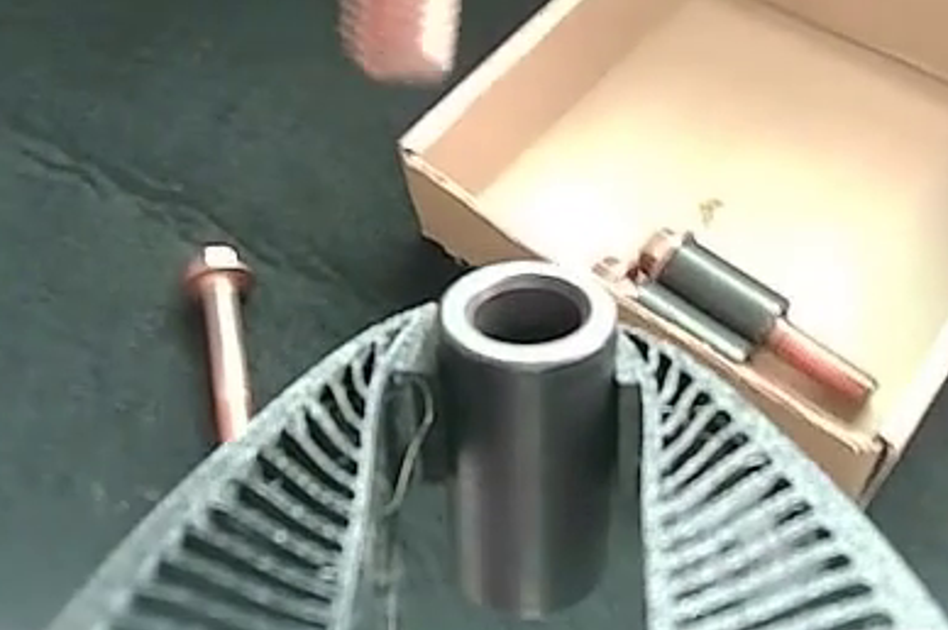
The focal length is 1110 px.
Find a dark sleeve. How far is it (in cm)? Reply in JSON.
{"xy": [528, 445], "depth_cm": 11.8}
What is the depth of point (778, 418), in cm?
28.6
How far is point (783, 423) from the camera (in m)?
0.285
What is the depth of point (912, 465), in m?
0.295
